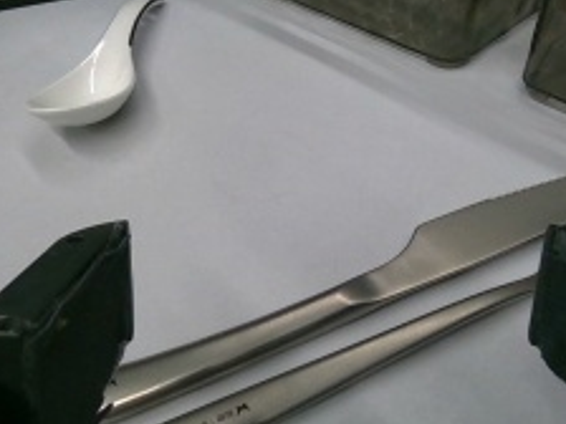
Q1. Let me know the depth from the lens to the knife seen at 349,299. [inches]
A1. roughly 6.3 in

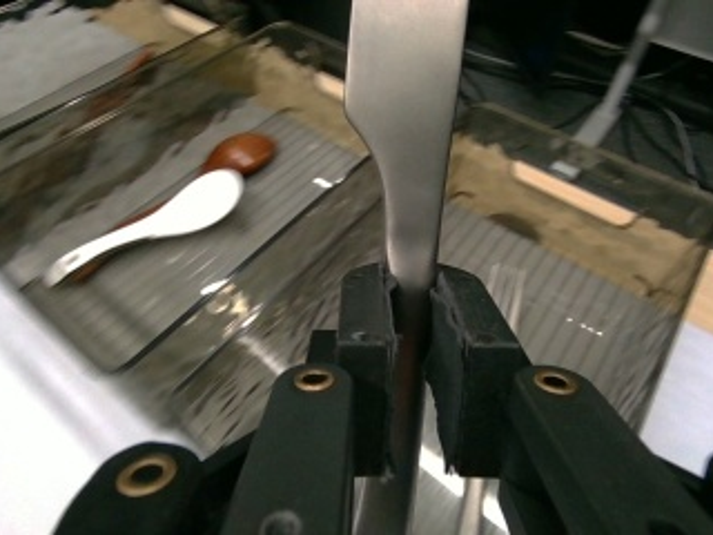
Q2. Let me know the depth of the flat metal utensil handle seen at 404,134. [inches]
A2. roughly 3.5 in

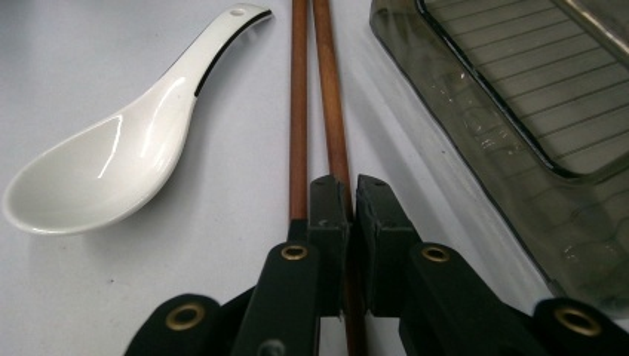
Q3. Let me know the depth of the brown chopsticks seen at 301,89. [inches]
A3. roughly 5.4 in

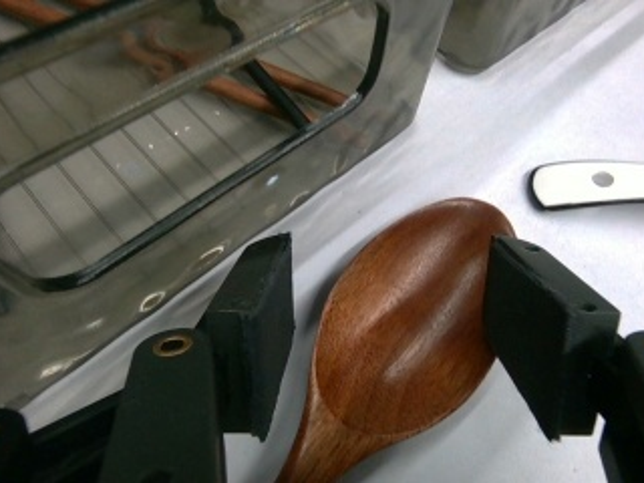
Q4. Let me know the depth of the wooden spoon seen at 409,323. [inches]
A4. roughly 3.6 in

